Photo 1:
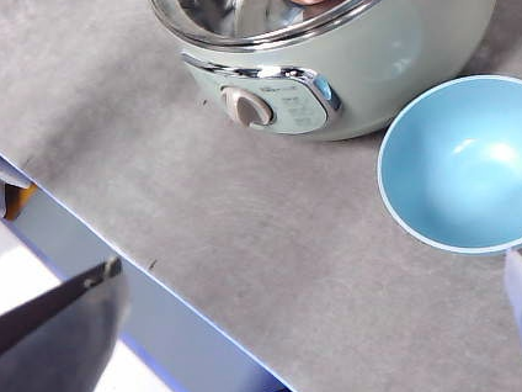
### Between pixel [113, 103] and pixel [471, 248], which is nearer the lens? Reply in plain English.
Weighing pixel [471, 248] against pixel [113, 103] for camera distance, the nearer is pixel [471, 248].

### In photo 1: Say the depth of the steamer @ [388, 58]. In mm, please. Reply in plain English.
In camera coordinates, the steamer @ [388, 58] has a depth of 338 mm.

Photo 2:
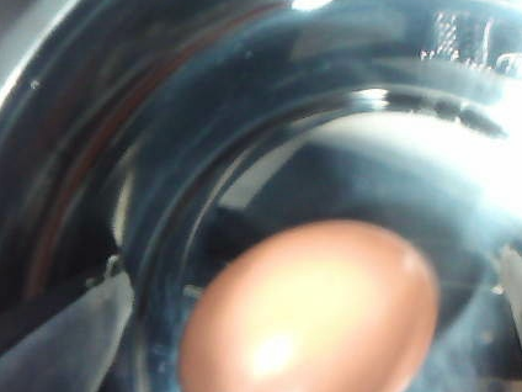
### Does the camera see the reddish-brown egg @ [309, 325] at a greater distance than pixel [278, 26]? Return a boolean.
false

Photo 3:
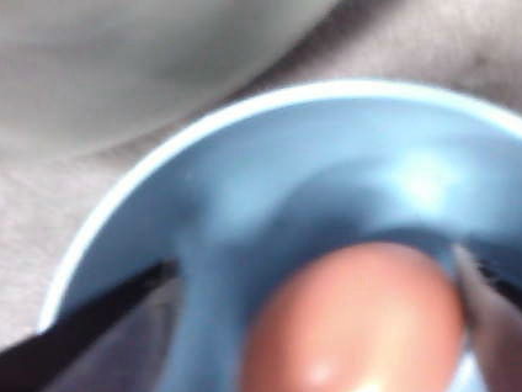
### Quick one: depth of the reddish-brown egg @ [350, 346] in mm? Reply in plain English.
The distance between the lens and the reddish-brown egg @ [350, 346] is 112 mm.

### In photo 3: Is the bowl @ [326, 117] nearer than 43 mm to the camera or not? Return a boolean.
false

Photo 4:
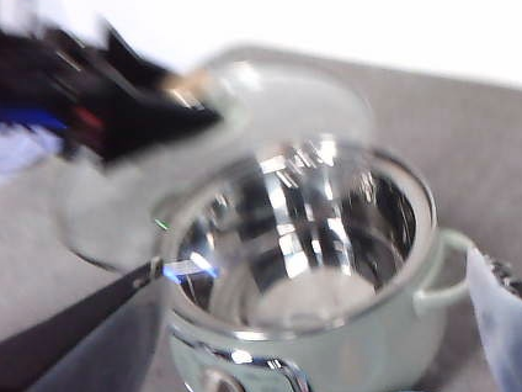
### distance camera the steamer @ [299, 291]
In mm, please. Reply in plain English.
From the lens, the steamer @ [299, 291] is about 549 mm away.

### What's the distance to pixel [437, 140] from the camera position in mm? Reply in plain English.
The range from the camera to pixel [437, 140] is 727 mm.

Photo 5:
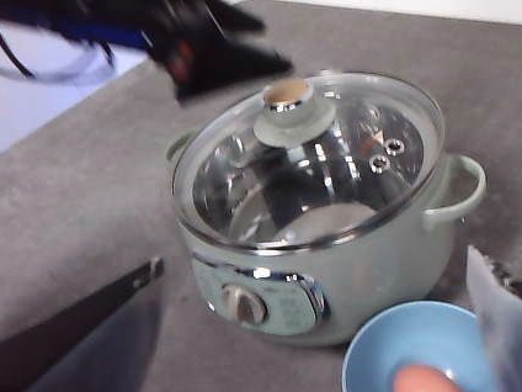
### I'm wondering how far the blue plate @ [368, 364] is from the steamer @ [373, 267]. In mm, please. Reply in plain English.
Taking depth into account, the steamer @ [373, 267] and the blue plate @ [368, 364] are 75 mm apart.

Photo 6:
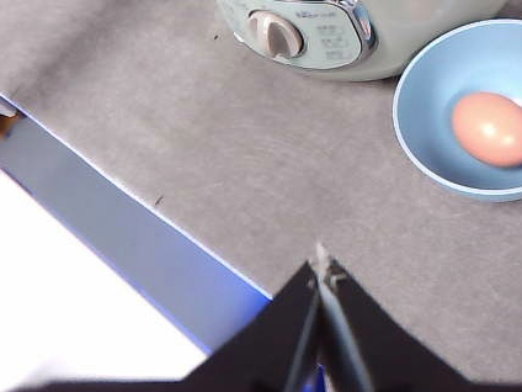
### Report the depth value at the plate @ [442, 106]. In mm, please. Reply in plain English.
The photo places the plate @ [442, 106] at a depth of 362 mm.

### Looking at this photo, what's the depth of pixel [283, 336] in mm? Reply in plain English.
Along the camera's viewing axis, pixel [283, 336] is 93 mm out.

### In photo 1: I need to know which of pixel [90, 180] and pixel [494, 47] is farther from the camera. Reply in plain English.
Of pixel [90, 180] and pixel [494, 47], the camera is farther from pixel [90, 180].

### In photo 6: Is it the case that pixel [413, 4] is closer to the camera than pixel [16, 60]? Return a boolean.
true

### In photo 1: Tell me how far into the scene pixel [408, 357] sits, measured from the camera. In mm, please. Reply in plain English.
The estimated depth of pixel [408, 357] from the camera is 348 mm.

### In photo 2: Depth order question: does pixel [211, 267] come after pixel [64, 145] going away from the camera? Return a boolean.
true

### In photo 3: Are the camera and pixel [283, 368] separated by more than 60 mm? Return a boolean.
true

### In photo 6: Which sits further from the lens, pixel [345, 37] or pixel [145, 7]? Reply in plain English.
Between pixel [145, 7] and pixel [345, 37], the more distant from the lens is pixel [145, 7].

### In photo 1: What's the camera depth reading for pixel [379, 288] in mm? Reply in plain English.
From the lens, pixel [379, 288] is about 375 mm away.

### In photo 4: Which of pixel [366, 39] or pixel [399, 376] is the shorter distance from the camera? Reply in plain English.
Looking at pixel [366, 39] and pixel [399, 376], the camera sits closer to pixel [399, 376].

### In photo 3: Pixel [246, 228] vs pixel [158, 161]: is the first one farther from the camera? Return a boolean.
true

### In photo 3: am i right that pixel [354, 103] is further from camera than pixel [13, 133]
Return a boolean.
false

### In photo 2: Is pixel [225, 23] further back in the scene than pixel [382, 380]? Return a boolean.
true

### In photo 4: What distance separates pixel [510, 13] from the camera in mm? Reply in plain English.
Seen from the camera, pixel [510, 13] lies at a depth of 733 mm.

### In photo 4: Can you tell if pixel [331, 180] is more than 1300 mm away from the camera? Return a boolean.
false

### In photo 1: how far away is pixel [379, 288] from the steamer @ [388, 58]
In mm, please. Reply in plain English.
A straight line from the steamer @ [388, 58] to pixel [379, 288] would be 153 mm long.

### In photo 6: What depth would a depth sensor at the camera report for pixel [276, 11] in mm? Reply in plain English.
The depth of pixel [276, 11] is 343 mm.

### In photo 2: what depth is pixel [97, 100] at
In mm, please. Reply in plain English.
Along the camera's viewing axis, pixel [97, 100] is 133 mm out.

